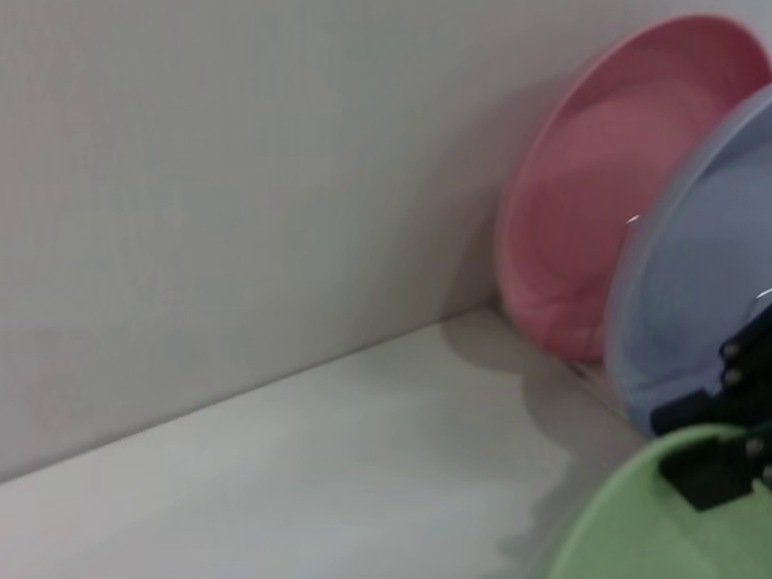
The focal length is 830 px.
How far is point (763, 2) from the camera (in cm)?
52.1
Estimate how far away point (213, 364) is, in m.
0.46
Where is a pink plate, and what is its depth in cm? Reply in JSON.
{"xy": [646, 102], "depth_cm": 45.3}
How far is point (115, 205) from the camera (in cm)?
37.1
